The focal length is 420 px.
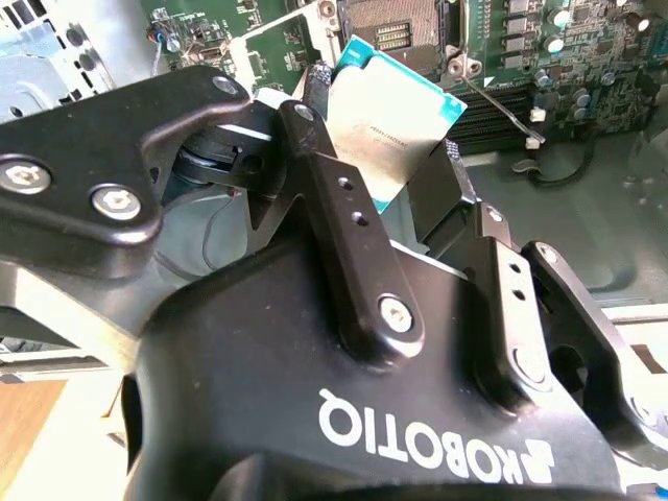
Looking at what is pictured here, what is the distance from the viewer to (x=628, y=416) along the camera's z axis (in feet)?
0.256

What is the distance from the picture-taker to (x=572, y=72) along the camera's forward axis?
255 millimetres

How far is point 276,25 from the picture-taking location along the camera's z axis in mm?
245

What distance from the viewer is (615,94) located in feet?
0.863

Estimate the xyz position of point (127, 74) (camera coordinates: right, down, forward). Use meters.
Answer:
(-0.143, -0.122, 0.286)

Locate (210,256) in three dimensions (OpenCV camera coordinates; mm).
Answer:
(-82, 4, 279)

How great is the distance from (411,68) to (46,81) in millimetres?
196

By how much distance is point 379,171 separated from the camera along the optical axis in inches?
5.62

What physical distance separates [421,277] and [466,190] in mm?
48

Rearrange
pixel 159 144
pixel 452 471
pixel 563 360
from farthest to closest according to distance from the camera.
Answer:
1. pixel 563 360
2. pixel 159 144
3. pixel 452 471

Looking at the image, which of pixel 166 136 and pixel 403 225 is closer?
pixel 166 136

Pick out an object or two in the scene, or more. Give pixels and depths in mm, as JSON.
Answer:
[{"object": "cpu", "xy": [397, 110], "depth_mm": 129}]

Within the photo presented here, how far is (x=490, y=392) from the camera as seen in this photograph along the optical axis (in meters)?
0.066

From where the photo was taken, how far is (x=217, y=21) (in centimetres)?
24.5

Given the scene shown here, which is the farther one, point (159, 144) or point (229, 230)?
point (229, 230)

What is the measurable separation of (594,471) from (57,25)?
1.109 feet

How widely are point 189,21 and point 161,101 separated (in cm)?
20.5

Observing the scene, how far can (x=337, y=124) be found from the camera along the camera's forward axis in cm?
13.0
